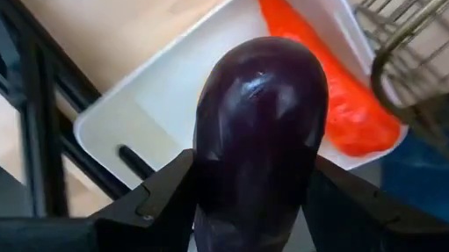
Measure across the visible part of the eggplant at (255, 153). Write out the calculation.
Real size ≈ 3.6 cm
Endpoints: (194, 147), (314, 159)
Apparent size = sqrt((314 - 194)^2 + (159 - 147)^2) = 121 px
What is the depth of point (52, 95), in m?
0.232
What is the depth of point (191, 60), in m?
0.256
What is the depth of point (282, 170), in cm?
8.2
